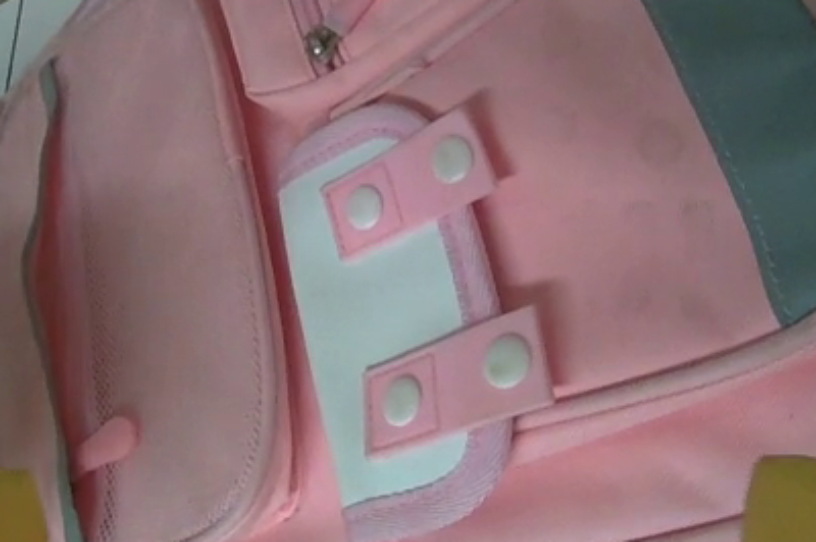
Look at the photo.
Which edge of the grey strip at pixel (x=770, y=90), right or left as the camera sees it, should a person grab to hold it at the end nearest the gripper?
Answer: left
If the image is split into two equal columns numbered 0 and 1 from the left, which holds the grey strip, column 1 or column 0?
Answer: column 1
